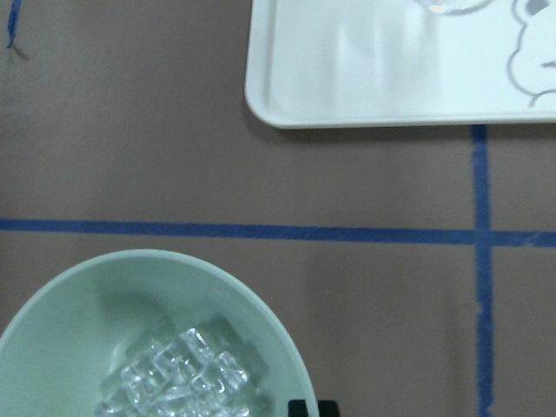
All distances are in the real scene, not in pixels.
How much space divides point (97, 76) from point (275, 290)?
0.24 m

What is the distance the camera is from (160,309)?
0.20 m

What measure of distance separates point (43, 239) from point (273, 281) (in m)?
0.19

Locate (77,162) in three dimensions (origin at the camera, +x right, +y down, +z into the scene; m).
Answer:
(-0.166, -0.037, 0.331)

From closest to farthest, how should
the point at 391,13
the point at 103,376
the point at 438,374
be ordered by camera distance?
the point at 103,376
the point at 438,374
the point at 391,13

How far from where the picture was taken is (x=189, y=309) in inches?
8.04

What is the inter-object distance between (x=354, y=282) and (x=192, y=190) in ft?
0.45

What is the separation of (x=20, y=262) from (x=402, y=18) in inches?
13.94

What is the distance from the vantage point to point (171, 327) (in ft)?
0.68

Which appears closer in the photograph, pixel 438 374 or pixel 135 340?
pixel 135 340

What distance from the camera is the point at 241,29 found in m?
0.33

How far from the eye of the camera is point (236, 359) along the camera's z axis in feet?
0.68

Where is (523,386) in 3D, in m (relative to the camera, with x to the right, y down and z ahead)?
(0.147, 0.108, 0.240)

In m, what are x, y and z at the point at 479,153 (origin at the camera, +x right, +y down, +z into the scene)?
(0.136, -0.036, 0.271)

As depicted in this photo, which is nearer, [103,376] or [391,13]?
[103,376]

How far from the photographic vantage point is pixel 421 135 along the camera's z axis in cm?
28.1

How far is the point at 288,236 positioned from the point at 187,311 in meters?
0.10

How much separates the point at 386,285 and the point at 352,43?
7.04 inches

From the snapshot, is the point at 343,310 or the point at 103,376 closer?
the point at 103,376

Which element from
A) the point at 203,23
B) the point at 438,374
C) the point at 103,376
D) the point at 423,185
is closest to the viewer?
the point at 103,376

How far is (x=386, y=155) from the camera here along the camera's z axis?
0.928 ft

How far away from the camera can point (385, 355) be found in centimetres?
25.8

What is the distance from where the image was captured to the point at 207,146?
311mm
